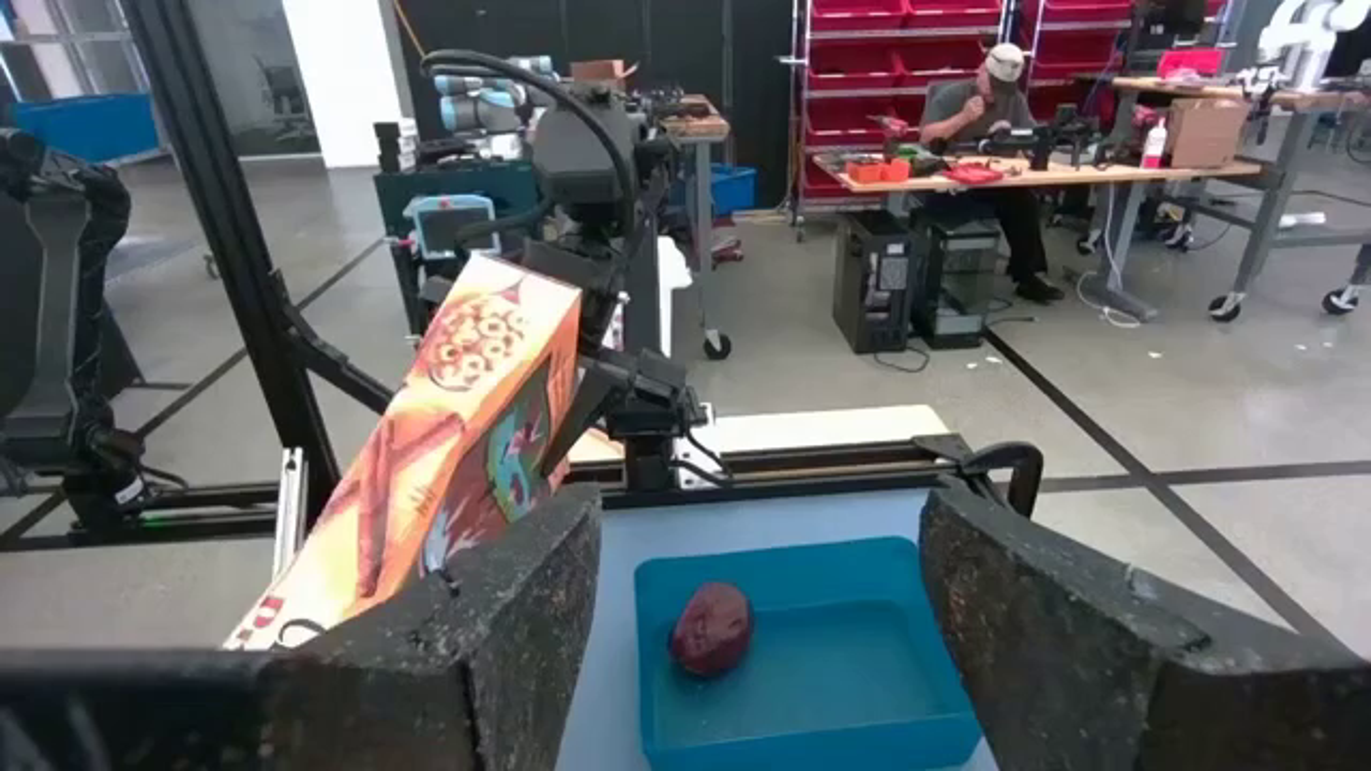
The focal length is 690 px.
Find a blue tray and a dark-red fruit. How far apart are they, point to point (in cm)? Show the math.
Blue tray: pixel (840, 697), depth ≈ 54.9 cm
Dark-red fruit: pixel (712, 635), depth ≈ 55.3 cm
Difference in the image plane ≈ 11.4 cm
Depth difference = 55.3 − 54.9 = 0.4 cm
Total distance = √(difference in the image plane² + depth difference²) = √(11.4² + 0.4²) = 11.4 cm
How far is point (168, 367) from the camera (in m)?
3.242
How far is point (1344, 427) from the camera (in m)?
2.327
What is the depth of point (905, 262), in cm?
289.8
